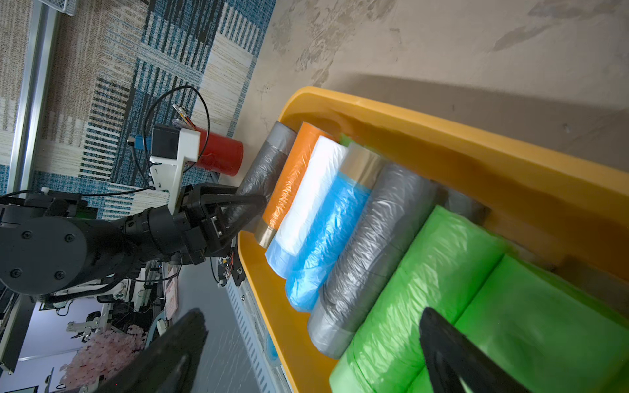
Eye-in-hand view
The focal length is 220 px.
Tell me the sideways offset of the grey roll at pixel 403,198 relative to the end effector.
0.061 metres to the right.

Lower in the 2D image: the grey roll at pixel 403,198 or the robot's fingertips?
The robot's fingertips.

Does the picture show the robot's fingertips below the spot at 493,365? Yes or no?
No.

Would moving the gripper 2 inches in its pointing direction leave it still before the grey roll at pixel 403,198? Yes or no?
Yes.

